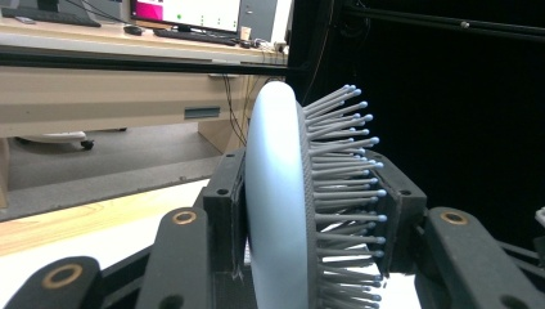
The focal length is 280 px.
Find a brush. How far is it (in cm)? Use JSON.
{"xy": [296, 222], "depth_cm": 7.3}
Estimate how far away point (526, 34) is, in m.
0.875
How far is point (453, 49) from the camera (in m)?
1.081
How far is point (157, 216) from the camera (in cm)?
42.5
